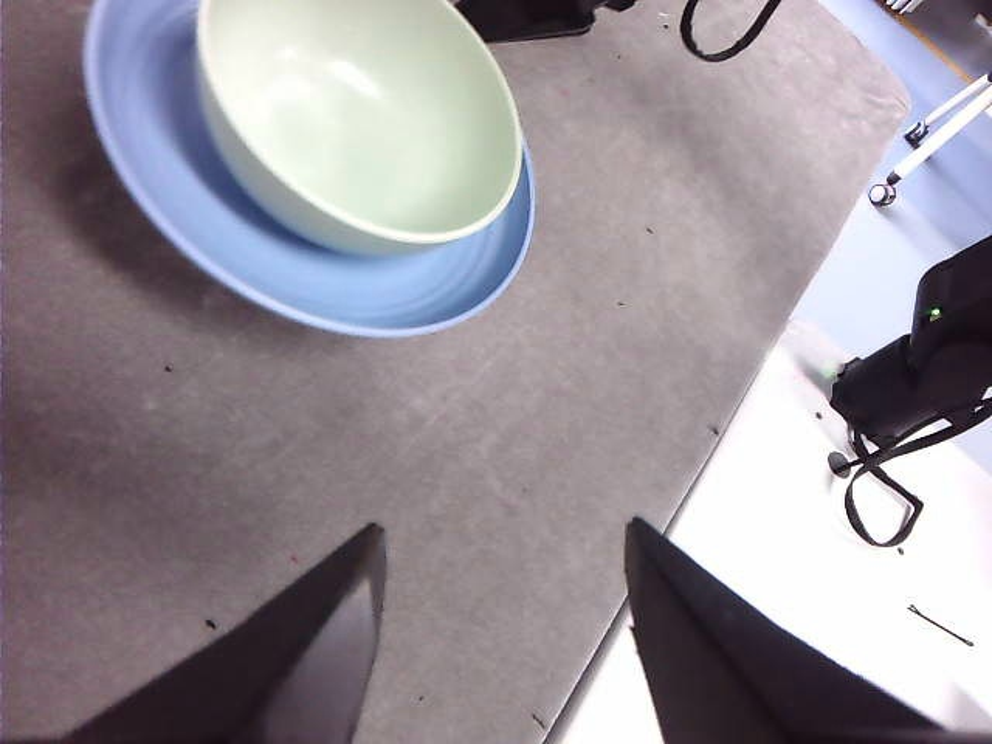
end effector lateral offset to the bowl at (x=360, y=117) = left 3.2 in
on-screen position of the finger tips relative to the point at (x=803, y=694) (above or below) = above
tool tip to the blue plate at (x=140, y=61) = 12.1 in
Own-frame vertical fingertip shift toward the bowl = up
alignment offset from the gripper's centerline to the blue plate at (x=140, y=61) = left 6.5 in, up 3.6 in
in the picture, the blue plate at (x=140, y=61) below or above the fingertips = above
